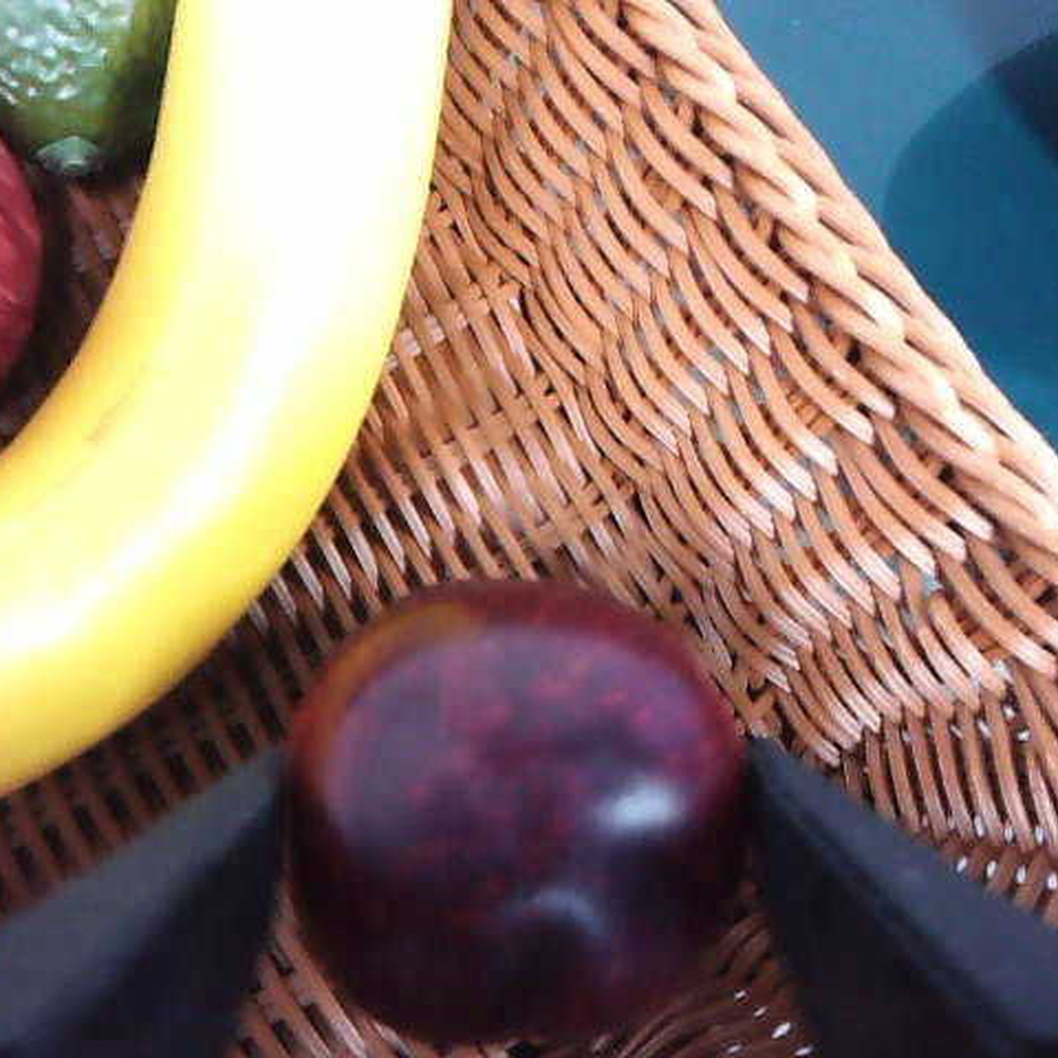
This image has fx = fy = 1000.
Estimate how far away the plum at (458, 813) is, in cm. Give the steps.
Real span ≈ 4.9 cm
Edge pixels: (289, 813), (741, 813)
Span in the image = 741 - 289 = 452 px
Depth = focal length · real span / span in the image = 1000 · 4.9 / 452 = 10.8 cm
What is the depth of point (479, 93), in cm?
18.0
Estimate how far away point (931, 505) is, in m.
0.139
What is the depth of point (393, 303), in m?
0.151
